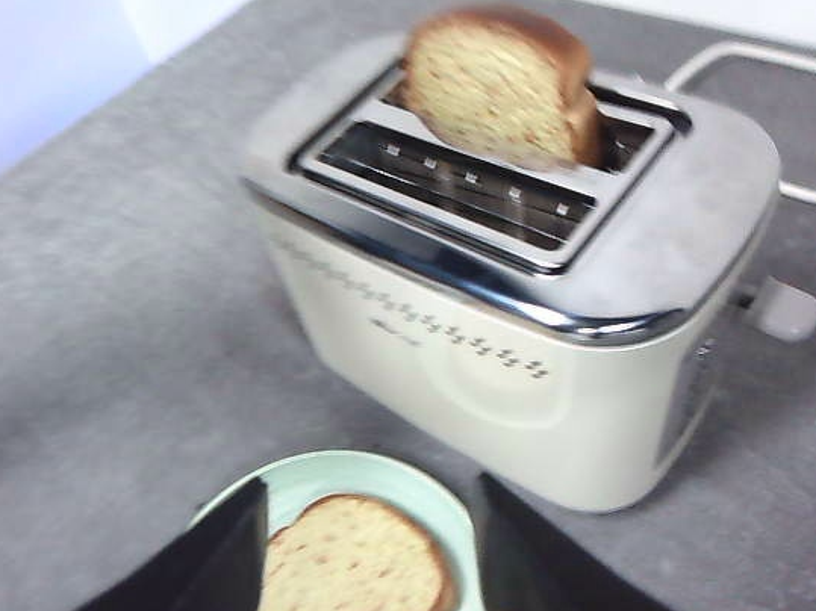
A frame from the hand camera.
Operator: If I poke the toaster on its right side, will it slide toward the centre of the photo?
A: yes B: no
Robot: A
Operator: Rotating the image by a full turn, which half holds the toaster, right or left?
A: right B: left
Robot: A
